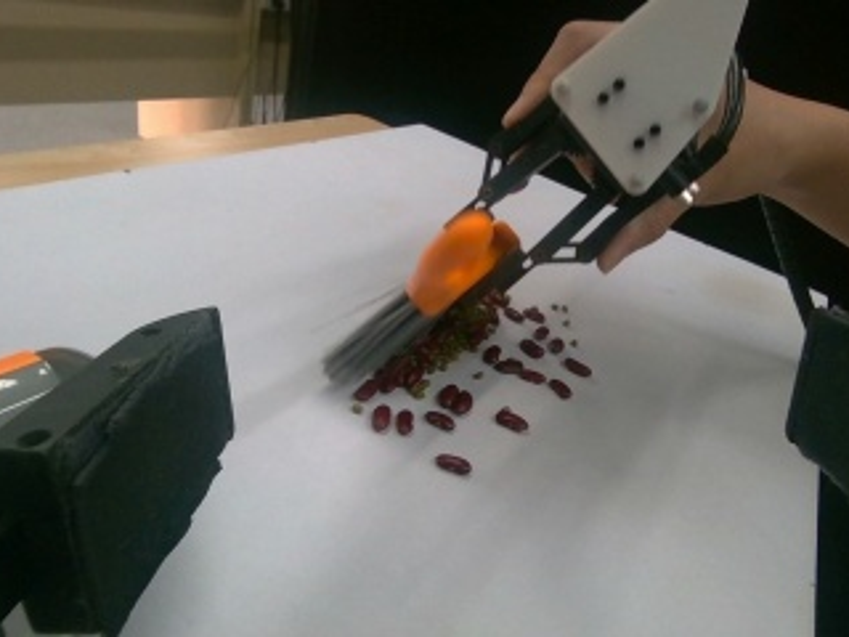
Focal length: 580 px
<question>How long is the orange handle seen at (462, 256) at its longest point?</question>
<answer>~5.4 cm</answer>
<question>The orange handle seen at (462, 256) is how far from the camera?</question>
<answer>~26.9 cm</answer>
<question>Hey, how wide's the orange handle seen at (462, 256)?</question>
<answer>~2.7 cm</answer>
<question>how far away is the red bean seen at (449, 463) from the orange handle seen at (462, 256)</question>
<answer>~9.5 cm</answer>
